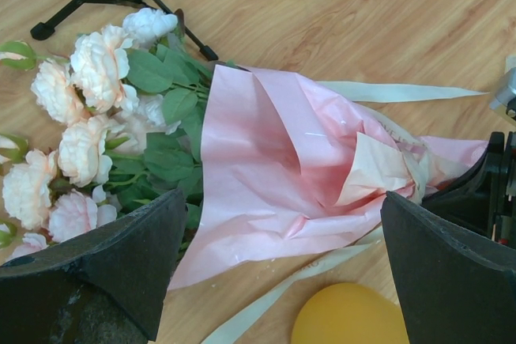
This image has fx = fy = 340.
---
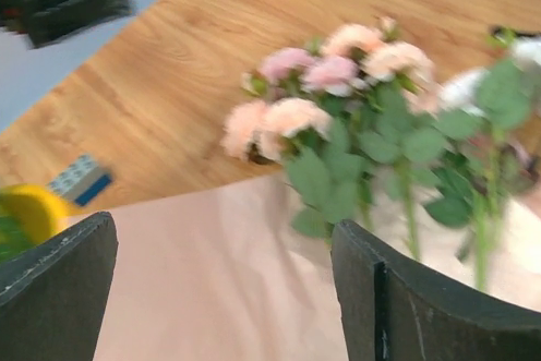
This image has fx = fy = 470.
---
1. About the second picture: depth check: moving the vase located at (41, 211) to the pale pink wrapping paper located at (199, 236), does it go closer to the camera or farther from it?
farther
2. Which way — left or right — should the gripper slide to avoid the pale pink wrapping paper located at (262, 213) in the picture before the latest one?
right
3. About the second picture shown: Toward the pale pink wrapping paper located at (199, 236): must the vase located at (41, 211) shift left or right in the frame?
right
